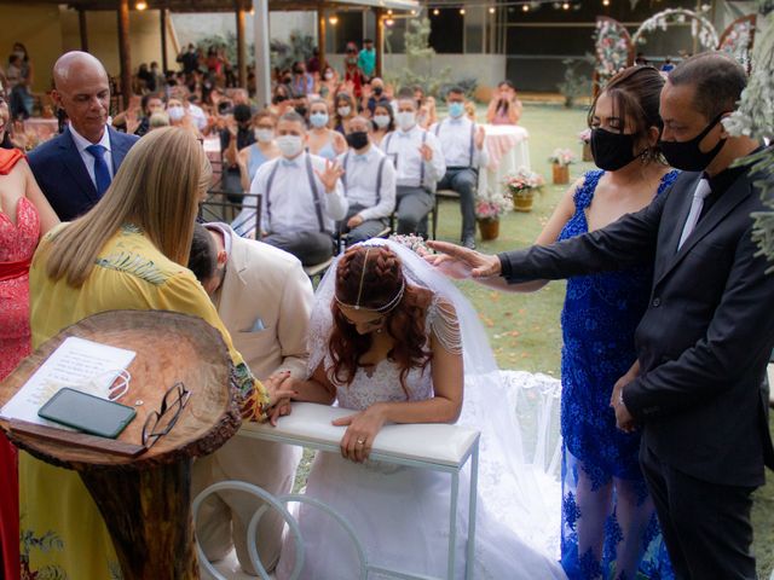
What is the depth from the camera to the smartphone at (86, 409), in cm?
172.9
